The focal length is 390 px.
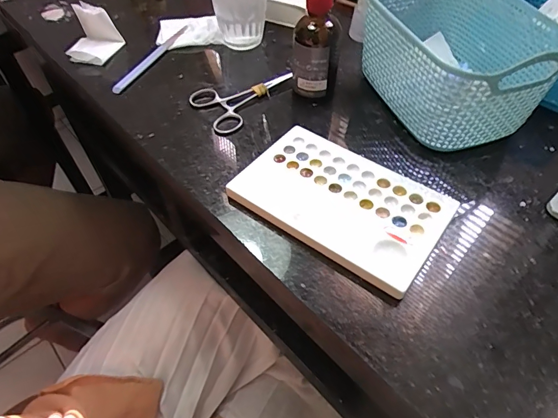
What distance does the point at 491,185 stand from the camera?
0.323m

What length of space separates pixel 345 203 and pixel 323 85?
138 millimetres

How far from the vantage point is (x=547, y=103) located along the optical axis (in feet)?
1.235

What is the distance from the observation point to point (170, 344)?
1.334 feet

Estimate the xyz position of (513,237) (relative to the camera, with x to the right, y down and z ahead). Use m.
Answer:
(0.172, 0.021, 0.290)

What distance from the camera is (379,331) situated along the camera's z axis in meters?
0.246

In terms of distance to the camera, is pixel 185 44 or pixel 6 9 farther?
pixel 6 9

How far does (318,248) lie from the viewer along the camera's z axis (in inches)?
10.84

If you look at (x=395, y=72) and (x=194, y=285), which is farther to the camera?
(x=194, y=285)

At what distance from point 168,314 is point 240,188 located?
0.633 ft

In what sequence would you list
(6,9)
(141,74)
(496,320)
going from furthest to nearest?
(6,9), (141,74), (496,320)

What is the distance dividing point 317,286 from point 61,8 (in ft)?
1.824

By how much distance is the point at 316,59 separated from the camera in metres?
0.361

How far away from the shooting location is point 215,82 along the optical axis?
43.1cm

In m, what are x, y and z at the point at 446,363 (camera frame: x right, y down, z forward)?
(0.101, 0.093, 0.234)

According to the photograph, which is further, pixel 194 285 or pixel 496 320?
pixel 194 285

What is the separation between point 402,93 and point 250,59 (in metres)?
0.196

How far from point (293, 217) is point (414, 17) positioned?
272 millimetres

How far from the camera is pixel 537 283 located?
26.7cm

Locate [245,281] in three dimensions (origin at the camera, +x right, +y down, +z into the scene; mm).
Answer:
(-35, 76, 410)

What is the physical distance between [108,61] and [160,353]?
0.336 m

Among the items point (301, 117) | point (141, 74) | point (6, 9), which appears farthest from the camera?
point (6, 9)

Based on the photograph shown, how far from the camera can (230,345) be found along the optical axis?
43.6 cm
